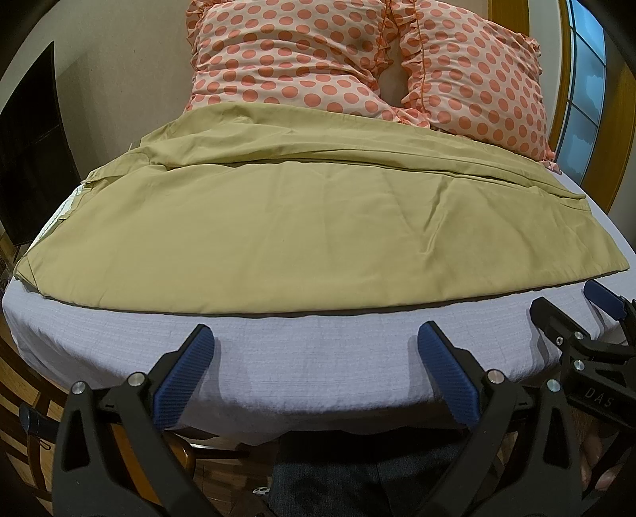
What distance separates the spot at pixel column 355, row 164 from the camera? roughly 25.4 centimetres
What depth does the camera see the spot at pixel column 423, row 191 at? roughly 21.3 centimetres
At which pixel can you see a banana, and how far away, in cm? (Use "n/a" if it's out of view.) n/a
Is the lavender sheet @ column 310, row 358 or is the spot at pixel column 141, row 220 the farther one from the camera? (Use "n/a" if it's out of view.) the spot at pixel column 141, row 220
